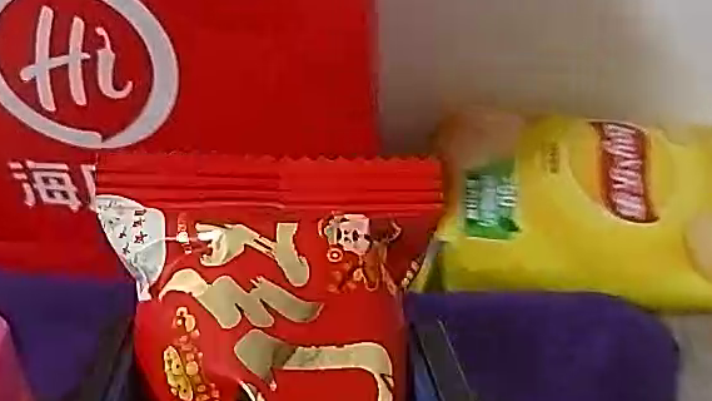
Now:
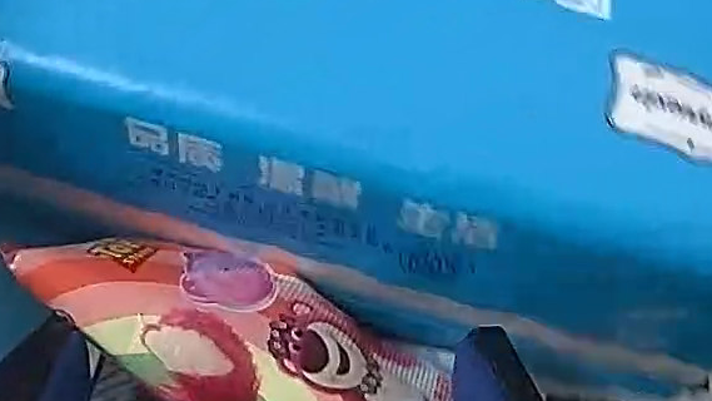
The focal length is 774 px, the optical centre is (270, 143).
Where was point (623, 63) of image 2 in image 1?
out of view
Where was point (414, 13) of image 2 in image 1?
out of view
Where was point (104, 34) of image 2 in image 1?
out of view
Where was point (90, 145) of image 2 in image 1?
out of view
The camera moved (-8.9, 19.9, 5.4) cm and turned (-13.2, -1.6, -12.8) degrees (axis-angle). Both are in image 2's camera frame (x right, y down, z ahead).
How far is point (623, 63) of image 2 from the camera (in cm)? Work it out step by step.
In image 1: out of view, so can't triangulate
Depth ≈ 10.9 cm
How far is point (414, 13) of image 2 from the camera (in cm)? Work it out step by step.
In image 1: out of view, so can't triangulate
Depth ≈ 11.4 cm
